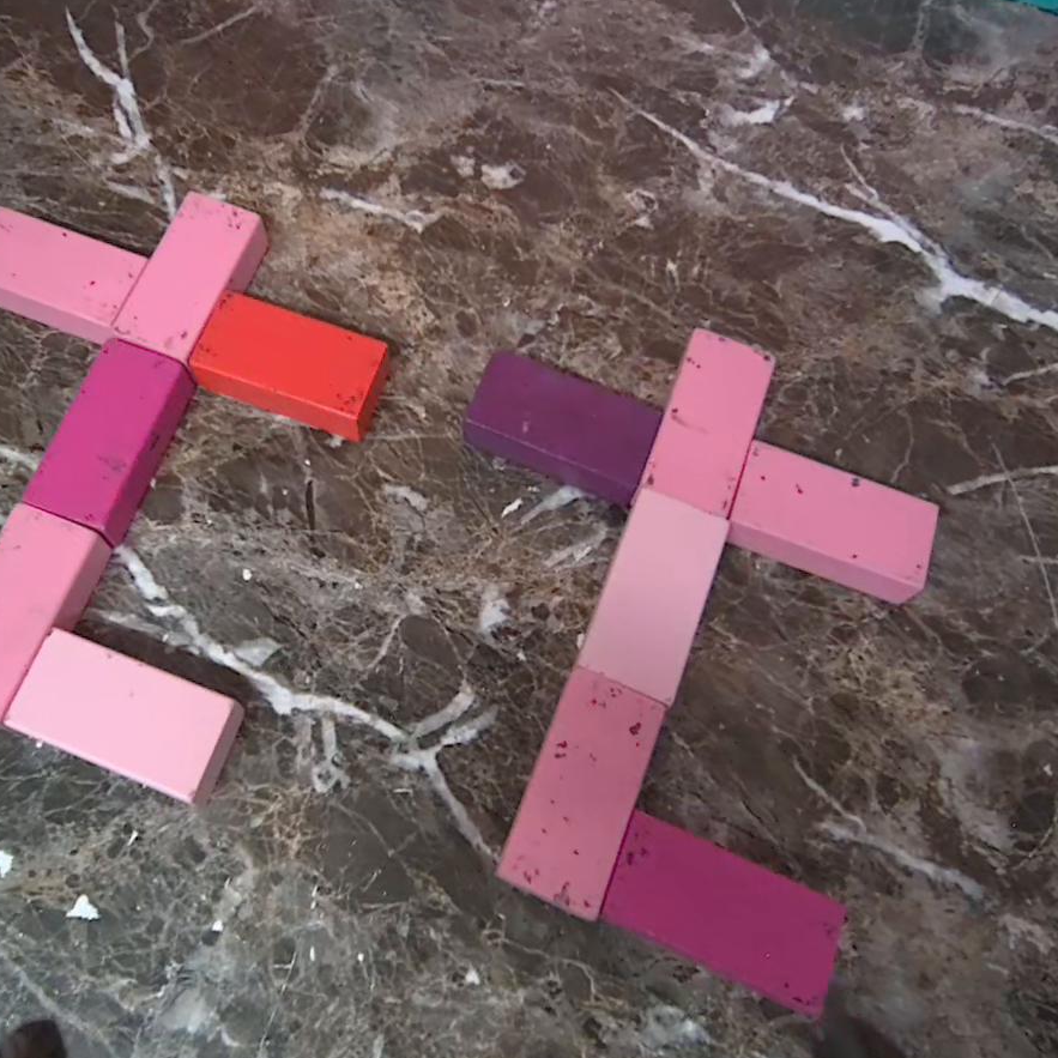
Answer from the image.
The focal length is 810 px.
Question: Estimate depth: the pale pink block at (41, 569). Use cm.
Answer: 24.7

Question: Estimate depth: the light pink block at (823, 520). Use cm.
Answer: 25.4

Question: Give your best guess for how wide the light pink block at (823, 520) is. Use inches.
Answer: 1.3

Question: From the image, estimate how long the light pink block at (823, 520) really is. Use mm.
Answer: 61

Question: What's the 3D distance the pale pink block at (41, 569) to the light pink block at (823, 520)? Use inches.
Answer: 9.6

